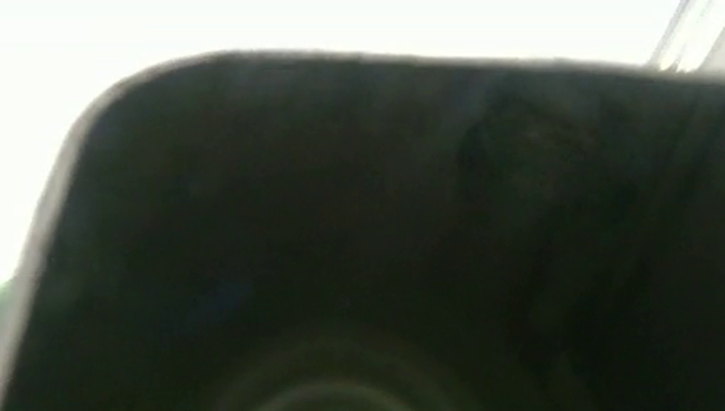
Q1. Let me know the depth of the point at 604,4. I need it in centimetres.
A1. Estimated at 40.3 centimeters.

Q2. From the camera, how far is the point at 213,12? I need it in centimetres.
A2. 37.1 centimeters or so.

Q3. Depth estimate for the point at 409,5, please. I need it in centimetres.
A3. Looks like 38.6 centimeters.

